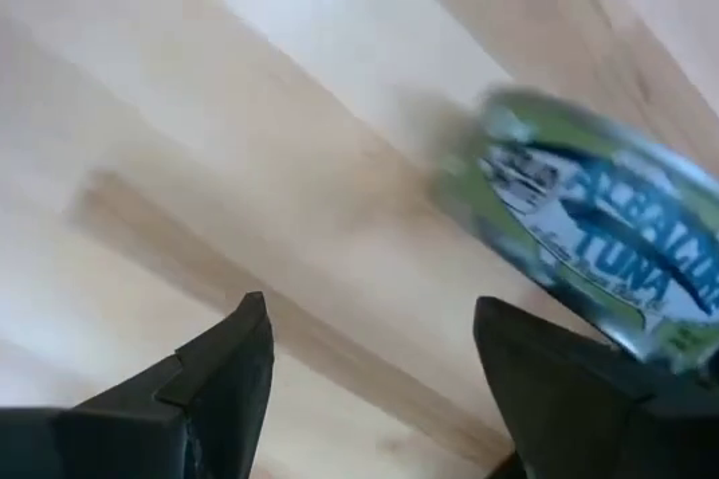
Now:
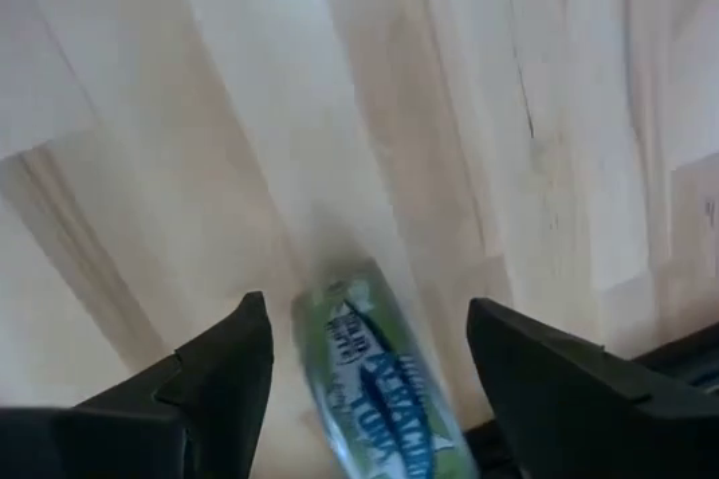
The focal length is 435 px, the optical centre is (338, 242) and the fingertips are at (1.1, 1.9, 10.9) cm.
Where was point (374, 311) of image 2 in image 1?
[540, 131]
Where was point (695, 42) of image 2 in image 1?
out of view
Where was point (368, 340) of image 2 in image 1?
[550, 165]
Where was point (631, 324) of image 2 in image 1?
out of view
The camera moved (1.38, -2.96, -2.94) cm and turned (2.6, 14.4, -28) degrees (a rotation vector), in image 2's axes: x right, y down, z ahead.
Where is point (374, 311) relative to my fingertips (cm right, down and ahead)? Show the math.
In image 1: (540, 131)
Lens distortion: small
With the camera's turn undone = (540, 131) rotated by (-2.6, -14.4, 28) degrees = (442, 233)
Parallax in y = 233 - 311 = -78 px
Pixels from centre = 233 - 242 = -9 px
Depth = (focal length * move down - pixels from centre * move ahead) / parallax = (435 * (-2.96) - (-9) * (-2.94)) / (-78) = (-1287.6 - 26.46) / (-78) = -1314.06 / (-78) = 16.8 cm
Right of the camera = (x - centre x) * depth / focal length = (374 - 338) * 16.8 / 435 = 1.4 cm
Down from the camera = (y - centre y) * depth / focal length = (311 - 242) * 16.8 / 435 = 2.7 cm
Offset = (right, down, depth) - fingertips = (1.4, 2.7, 16.8) - (1.1, 1.9, 10.9) = (0.3, 0.8, 5.9) cm
Would closing now pinch that exact spot? no
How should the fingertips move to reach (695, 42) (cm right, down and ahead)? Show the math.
In image 1: out of view, so can't triangulate
Depth ≈ 18.0 cm
Right of the camera ≈ 15.0 cm
Down from the camera ≈ -8.4 cm
Offset = (right, down, depth) - fingertips = (15.0, -8.4, 18.0) - (1.1, 1.9, 10.9) = (13.9, -10.3, 7.1) cm
Would closing now pinch that exact spot? no
